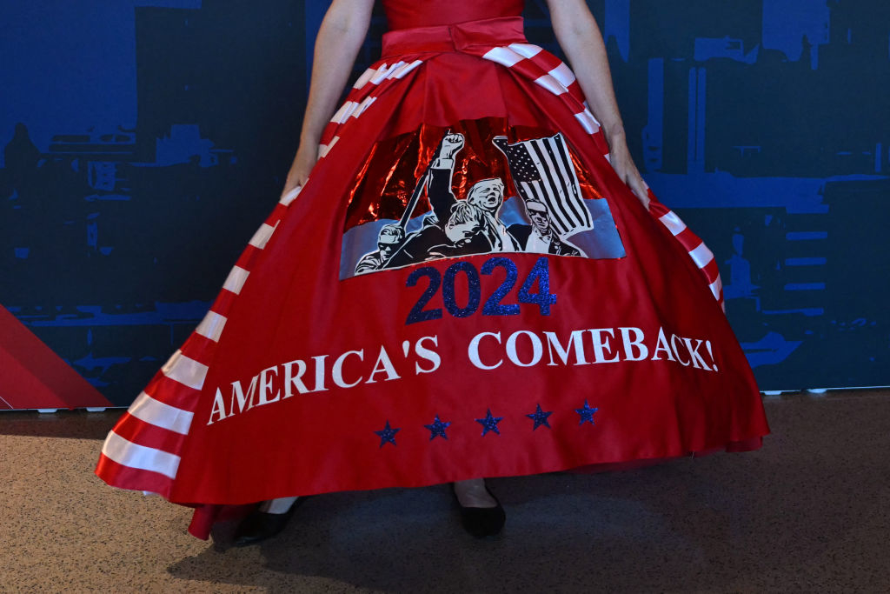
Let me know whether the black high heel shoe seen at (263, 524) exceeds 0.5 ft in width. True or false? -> False
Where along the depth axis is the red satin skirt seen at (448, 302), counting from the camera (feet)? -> 8.1
